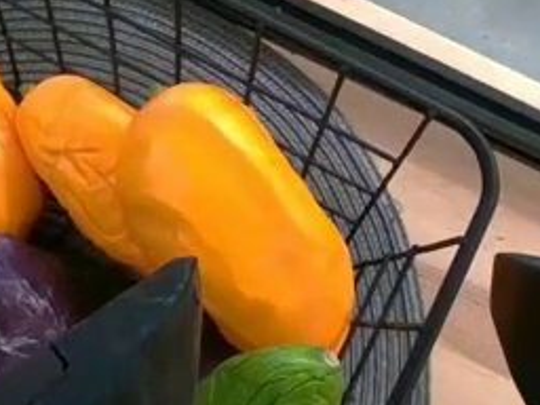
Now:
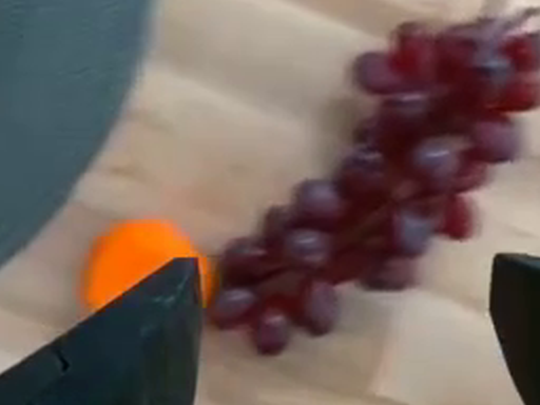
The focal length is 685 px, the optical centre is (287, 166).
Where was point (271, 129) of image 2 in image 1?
out of view
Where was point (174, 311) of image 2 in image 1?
on the gripper
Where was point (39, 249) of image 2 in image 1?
out of view
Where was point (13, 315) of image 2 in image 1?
out of view
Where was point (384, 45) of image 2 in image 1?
out of view
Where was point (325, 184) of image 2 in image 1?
out of view
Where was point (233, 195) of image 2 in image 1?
out of view
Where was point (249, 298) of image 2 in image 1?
out of view
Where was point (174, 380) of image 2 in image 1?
on the gripper
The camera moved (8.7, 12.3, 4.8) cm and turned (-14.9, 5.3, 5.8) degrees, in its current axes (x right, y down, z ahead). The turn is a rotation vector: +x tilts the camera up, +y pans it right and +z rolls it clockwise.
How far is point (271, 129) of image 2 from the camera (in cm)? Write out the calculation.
In image 1: out of view, so can't triangulate
Estimated depth ≈ 27.0 cm
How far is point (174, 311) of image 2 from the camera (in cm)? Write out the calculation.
In image 1: it moves with the camera, so can't triangulate
Estimated depth ≈ 8.6 cm
